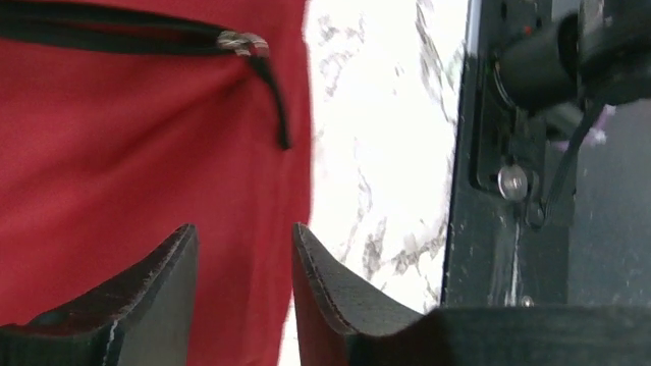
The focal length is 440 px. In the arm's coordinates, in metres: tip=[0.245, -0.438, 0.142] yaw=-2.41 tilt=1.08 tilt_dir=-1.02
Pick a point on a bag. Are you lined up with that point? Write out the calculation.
Bag: at (70, 81)
Spot straight below the gripper: (215, 239)
Offset right in the picture ≈ -0.061 m
Offset up in the picture ≈ 0.061 m
Picture right, in the arm's axes = (cos(yaw), sin(yaw)) = (cos(-2.41), sin(-2.41)) = (-0.744, -0.668)
Picture up, in the arm's axes = (-sin(yaw), cos(yaw)) = (0.668, -0.744)
Move = offset right · picture right + offset up · picture up = -0.061 · (-0.744, -0.668) + 0.061 · (0.668, -0.744) = (0.086, -0.005) m
Goal = tip + move = (0.245, -0.438) + (0.086, -0.005) = (0.331, -0.443) m
Length of the move = √(0.086² + (-0.005)²) = 0.086 m
Lined up (within 0.02 m)? 0.086 ≥ 0.02, so no
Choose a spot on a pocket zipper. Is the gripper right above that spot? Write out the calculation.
Pocket zipper: at (40, 22)
Spot straight below the gripper: (215, 239)
Offset right in the picture ≈ -0.073 m
Offset up in the picture ≈ 0.080 m
Picture right, in the arm's axes = (cos(yaw), sin(yaw)) = (cos(-2.41), sin(-2.41)) = (-0.744, -0.668)
Picture up, in the arm's axes = (-sin(yaw), cos(yaw)) = (0.668, -0.744)
Move = offset right · picture right + offset up · picture up = -0.073 · (-0.744, -0.668) + 0.080 · (0.668, -0.744) = (0.108, -0.011) m
Goal = tip + move = (0.245, -0.438) + (0.108, -0.011) = (0.353, -0.449) m
Length of the move = √(0.108² + (-0.011)²) = 0.109 m
Lined up (within 0.02 m)? 0.109 ≥ 0.02, so no
